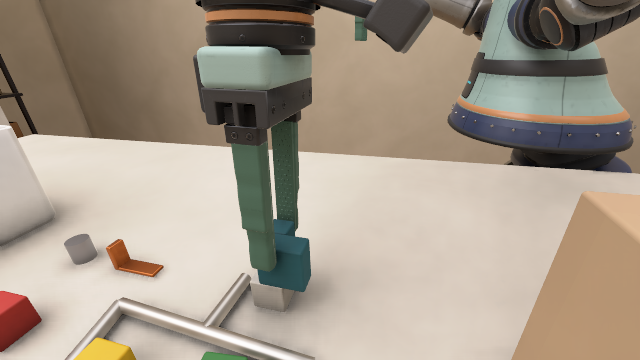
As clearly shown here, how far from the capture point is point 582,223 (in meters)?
0.114

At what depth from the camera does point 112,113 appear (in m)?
2.314

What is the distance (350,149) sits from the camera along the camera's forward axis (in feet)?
6.260

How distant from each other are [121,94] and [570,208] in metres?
2.734

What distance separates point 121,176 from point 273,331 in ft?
1.502

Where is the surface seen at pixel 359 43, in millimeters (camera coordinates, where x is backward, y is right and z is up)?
(-1619, 228, 788)

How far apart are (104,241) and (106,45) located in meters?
2.402

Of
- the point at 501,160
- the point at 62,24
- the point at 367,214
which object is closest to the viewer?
the point at 367,214

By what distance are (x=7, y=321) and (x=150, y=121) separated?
7.831ft

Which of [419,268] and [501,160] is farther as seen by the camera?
[501,160]

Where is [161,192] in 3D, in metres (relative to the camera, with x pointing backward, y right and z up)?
(-0.455, -0.257, -0.020)

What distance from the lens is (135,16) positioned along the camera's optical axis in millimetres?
1903

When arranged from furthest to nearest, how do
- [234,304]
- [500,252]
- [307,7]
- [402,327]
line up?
[500,252]
[234,304]
[402,327]
[307,7]

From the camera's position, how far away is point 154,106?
2.176 m

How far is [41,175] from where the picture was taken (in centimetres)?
53.3

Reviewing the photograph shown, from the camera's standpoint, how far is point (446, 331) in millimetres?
222

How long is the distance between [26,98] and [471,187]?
290.2cm

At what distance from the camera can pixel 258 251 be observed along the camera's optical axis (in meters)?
0.199

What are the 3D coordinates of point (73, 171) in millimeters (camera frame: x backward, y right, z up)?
(-547, -480, 17)

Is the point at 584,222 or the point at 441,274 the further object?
the point at 441,274

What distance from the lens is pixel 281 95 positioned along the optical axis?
6.27 inches

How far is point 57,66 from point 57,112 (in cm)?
35.5

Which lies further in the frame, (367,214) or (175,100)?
(175,100)
